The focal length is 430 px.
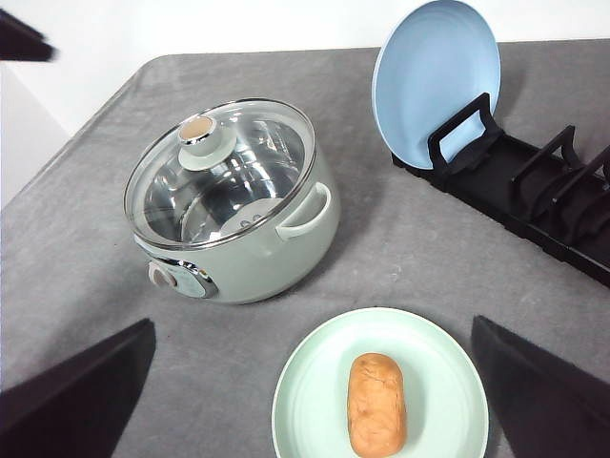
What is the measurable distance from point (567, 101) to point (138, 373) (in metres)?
0.669

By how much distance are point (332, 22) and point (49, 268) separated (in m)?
0.658

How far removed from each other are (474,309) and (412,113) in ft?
0.834

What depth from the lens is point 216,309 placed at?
54.7 cm

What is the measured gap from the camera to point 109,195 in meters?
0.765

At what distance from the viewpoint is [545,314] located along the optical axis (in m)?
0.434

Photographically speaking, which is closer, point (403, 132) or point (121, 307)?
point (403, 132)

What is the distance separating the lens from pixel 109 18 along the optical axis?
3.405 ft

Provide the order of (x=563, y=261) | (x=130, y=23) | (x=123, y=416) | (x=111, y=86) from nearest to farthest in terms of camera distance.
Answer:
(x=123, y=416) < (x=563, y=261) < (x=130, y=23) < (x=111, y=86)

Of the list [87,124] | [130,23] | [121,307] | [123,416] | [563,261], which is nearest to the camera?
[123,416]

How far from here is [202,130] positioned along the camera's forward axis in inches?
18.36

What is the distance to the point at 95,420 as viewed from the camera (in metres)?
0.087

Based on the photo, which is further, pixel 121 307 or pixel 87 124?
pixel 87 124

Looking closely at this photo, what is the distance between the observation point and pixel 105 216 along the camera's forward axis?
0.730 meters

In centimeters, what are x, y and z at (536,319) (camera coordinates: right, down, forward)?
(22.3, 9.2, 43.4)

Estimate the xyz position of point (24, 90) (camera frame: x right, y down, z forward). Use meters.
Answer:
(-0.949, -0.451, 1.418)

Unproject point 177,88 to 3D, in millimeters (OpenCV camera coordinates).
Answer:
(-294, -303, 941)

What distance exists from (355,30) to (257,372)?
0.649m

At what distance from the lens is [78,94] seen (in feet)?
4.430

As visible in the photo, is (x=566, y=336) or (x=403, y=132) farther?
(x=403, y=132)

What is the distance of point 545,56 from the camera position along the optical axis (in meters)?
0.670

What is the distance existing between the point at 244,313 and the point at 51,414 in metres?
0.463

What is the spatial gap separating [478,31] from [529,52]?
0.681ft
